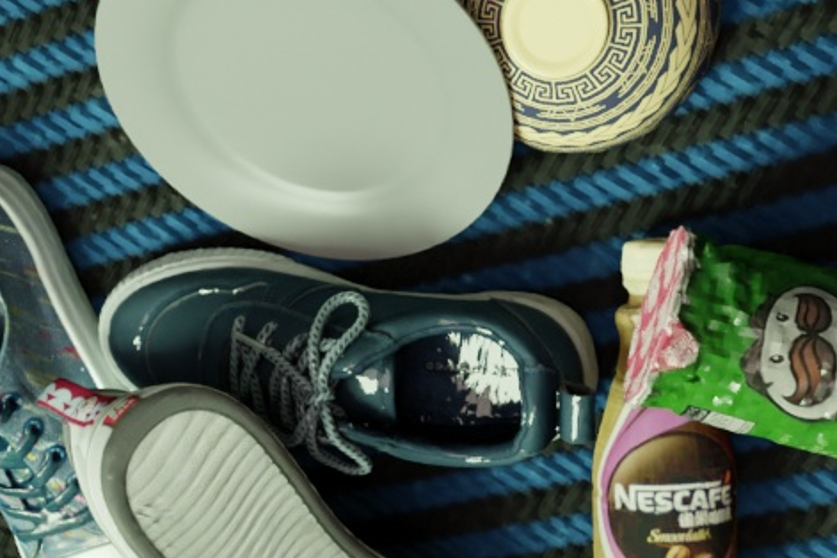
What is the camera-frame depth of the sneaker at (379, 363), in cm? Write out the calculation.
Edges: (100, 328), (593, 407)
Real size parallel to the image plane ≈ 21.3 cm
Size in pixels = √((593 - 100)² + (407 - 328)²) = 499 px
Focal length ≈ 1630 px
Distance = focal length × real size / size in pixels = 1630 × 21.3 / 499 = 69.6 cm
